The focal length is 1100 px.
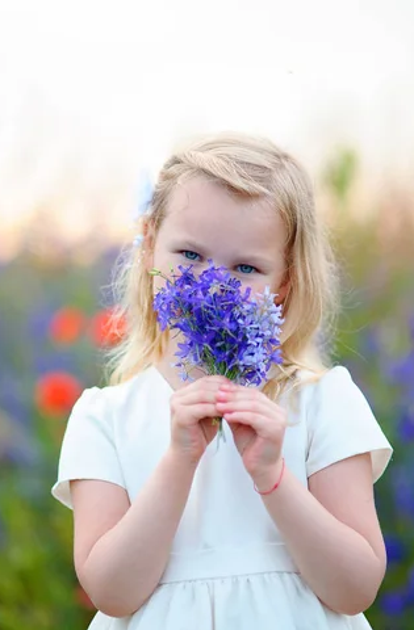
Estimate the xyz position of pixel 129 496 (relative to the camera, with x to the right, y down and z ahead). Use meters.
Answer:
(-0.15, 0.35, 2.09)

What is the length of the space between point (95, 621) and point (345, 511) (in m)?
0.57

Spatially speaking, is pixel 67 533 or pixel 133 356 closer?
pixel 133 356

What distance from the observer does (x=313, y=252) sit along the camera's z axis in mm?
2195

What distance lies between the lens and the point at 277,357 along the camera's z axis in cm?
185

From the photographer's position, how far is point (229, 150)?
7.06 ft

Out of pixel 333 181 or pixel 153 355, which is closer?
pixel 153 355

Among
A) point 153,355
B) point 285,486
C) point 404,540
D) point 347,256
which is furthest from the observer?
point 347,256

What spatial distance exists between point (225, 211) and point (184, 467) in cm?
47

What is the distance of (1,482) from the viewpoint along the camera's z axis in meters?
4.24

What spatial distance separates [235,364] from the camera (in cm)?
182

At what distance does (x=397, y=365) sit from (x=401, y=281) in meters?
0.61

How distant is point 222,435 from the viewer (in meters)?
1.89

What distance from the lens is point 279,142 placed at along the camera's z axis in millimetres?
2334

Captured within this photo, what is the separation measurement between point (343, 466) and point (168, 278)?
48 centimetres

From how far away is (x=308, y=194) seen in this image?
7.30 feet

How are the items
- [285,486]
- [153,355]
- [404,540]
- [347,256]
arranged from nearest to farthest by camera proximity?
[285,486] → [153,355] → [404,540] → [347,256]

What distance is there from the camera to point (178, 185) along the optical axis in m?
2.14

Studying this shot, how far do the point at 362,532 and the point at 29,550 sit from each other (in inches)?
79.4

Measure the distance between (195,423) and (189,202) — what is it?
44 centimetres

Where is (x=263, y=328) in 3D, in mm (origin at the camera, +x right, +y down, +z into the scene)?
(92, 23, 1796)

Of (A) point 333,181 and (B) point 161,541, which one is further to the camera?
(A) point 333,181

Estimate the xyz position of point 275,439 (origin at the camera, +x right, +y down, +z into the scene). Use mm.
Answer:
(115, 210, 1856)
